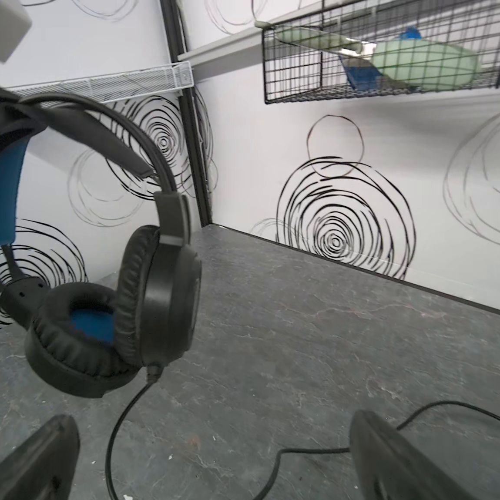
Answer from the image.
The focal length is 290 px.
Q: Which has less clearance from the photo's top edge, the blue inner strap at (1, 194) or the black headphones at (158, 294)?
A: the blue inner strap
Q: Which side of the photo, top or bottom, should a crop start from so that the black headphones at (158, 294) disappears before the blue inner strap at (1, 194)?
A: bottom
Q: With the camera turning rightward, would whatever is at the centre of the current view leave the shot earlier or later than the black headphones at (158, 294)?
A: later
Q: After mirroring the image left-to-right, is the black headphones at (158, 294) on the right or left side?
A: right
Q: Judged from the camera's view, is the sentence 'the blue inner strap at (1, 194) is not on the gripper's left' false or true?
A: false
